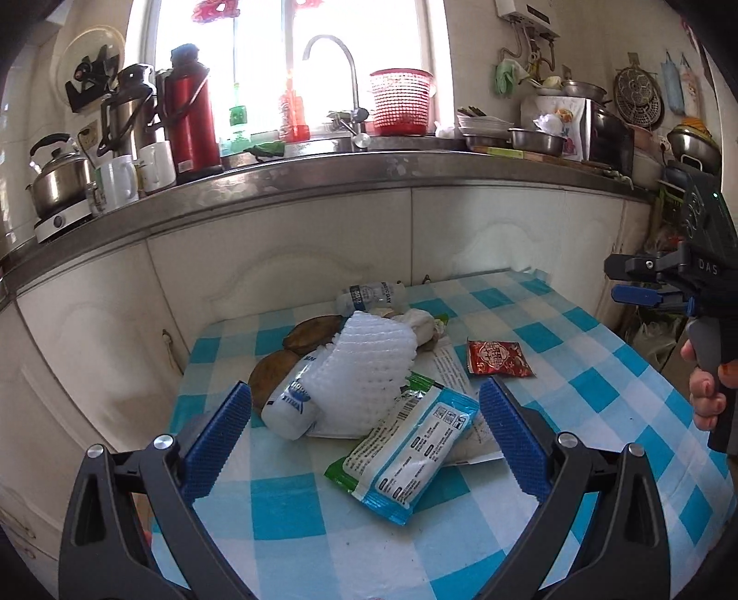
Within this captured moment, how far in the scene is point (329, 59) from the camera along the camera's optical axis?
707mm

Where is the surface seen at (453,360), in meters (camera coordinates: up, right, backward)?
(-0.057, 0.086, -0.262)

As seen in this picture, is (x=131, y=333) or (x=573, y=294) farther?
(x=573, y=294)

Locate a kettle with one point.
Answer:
(55, 180)

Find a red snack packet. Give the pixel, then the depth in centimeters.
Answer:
[496, 357], 28.0 centimeters

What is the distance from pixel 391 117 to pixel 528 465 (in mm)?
940

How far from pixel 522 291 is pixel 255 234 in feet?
1.425

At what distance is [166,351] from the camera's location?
0.394 m

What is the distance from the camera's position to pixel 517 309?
1.275ft

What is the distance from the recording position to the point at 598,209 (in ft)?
1.814

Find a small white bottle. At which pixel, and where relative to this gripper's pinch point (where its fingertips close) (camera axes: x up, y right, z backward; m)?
(292,401), offset (-0.043, -0.056, -0.076)

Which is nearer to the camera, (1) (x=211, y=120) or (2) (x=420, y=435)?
(2) (x=420, y=435)

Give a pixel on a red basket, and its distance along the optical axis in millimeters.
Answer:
[401,101], 720 millimeters

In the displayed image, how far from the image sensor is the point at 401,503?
0.500ft

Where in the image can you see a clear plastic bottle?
(369, 295)

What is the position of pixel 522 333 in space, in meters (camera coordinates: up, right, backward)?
(-0.042, 0.212, -0.336)

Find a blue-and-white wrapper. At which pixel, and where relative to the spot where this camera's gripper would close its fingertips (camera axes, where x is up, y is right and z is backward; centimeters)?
(410, 453), offset (-7.2, 3.2, -4.8)

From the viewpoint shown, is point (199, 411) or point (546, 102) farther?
point (546, 102)

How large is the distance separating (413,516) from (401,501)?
0.025 metres

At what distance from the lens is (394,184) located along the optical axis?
0.386 m

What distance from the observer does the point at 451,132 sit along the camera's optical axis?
859mm

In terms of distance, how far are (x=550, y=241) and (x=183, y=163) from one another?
0.898 m

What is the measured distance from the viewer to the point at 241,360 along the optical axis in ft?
1.059
